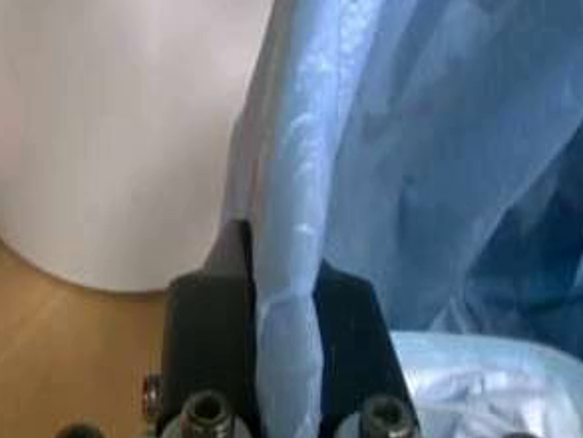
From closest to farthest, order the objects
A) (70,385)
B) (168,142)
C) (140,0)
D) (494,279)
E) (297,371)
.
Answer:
(297,371) < (494,279) < (140,0) < (168,142) < (70,385)

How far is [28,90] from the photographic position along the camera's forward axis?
1.237ft

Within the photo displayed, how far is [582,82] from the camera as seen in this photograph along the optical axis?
20.0 cm

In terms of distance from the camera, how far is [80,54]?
0.356m

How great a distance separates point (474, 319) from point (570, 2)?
0.119 m

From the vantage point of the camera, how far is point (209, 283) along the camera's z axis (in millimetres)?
117

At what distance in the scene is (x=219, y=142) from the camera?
1.399 feet

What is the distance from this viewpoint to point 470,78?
0.666 ft

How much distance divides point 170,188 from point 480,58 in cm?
27.5

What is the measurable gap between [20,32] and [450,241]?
0.249 m

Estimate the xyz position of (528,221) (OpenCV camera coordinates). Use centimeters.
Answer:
(8.7, 0.1, 25.4)

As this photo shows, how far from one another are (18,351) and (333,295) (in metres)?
0.427

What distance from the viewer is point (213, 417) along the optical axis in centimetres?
9.3

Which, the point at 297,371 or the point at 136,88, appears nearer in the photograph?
the point at 297,371

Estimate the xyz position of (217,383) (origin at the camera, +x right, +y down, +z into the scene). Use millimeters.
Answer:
(-12, 19, 100)

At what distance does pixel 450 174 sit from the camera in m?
0.226

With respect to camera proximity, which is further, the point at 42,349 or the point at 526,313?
the point at 42,349

